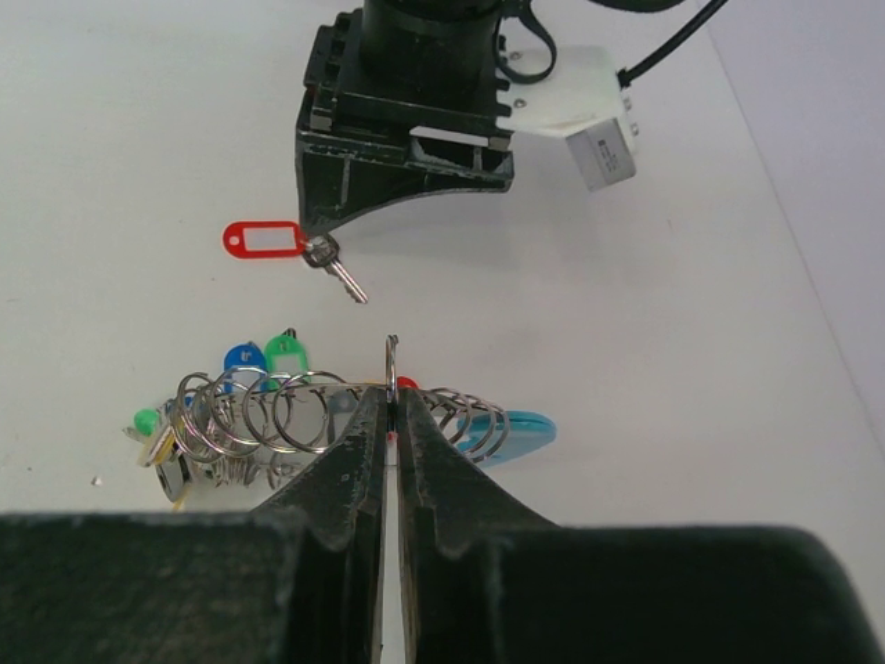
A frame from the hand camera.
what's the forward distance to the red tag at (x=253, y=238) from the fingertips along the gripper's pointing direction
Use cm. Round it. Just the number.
18
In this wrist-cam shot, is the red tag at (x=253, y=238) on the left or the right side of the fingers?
left
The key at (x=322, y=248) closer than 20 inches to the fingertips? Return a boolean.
True
